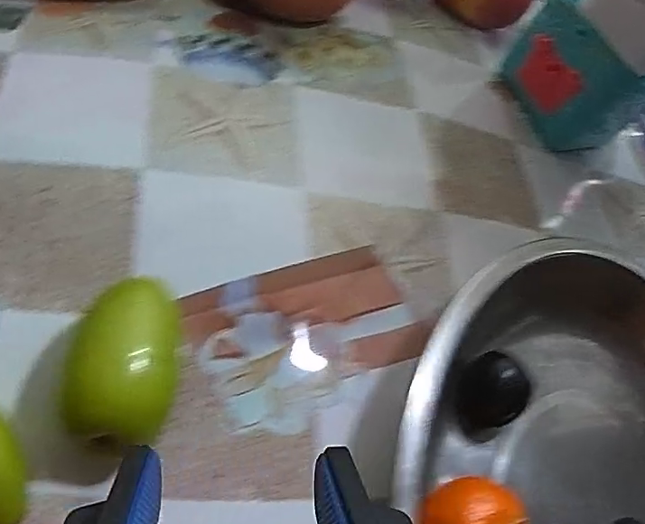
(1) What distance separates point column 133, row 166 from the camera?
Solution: 8.1in, roughly.
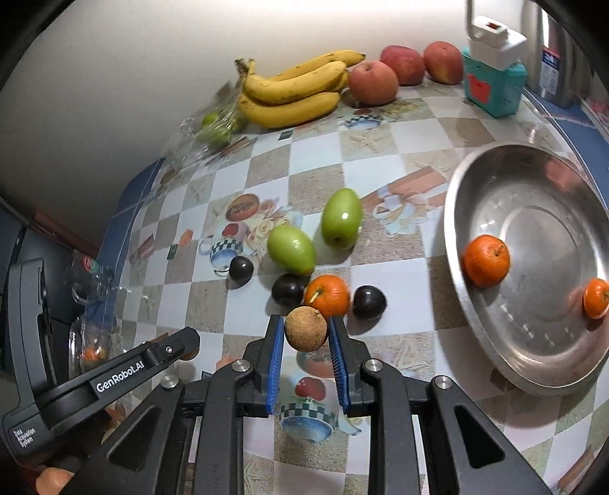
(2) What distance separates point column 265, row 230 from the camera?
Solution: 10.0in, roughly.
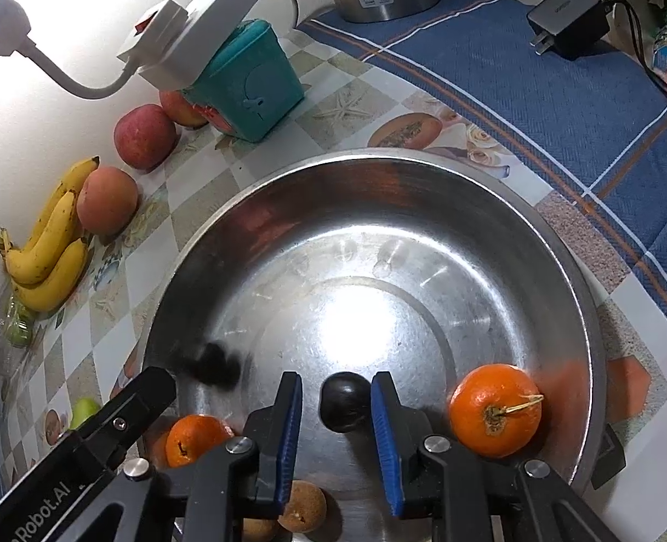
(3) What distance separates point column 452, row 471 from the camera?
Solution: 2.5in, roughly.
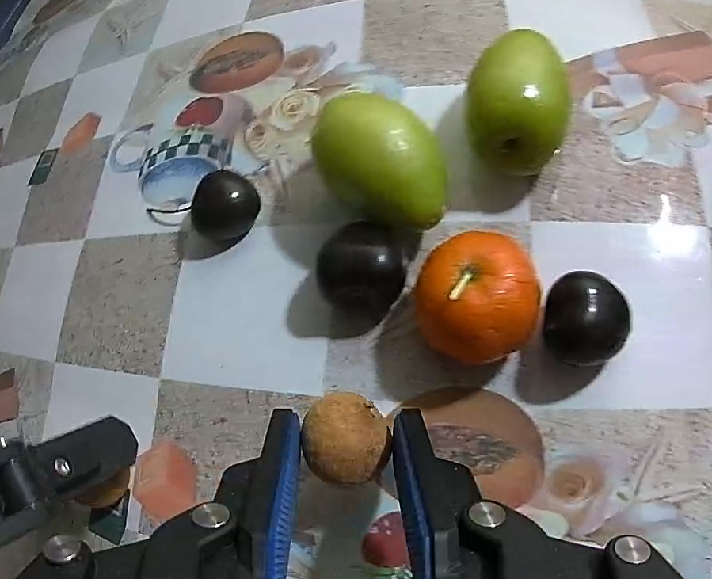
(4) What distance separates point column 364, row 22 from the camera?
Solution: 7.9in, roughly.
